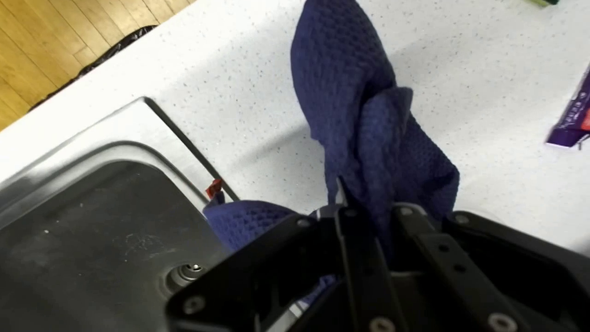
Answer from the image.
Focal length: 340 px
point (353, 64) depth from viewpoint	13.0 centimeters
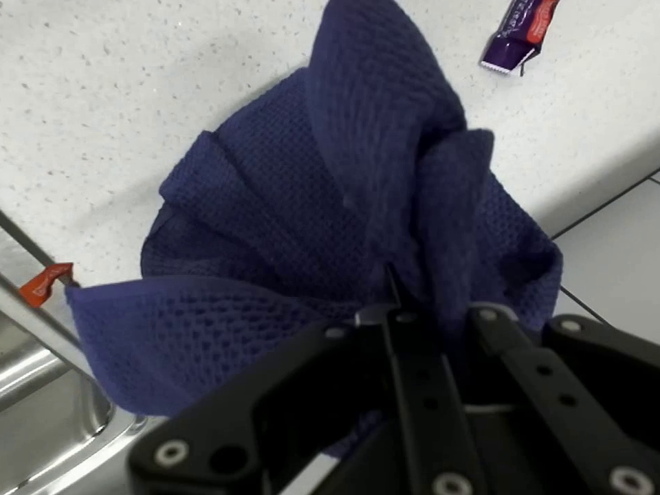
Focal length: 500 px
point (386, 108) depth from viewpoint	13.1 centimeters
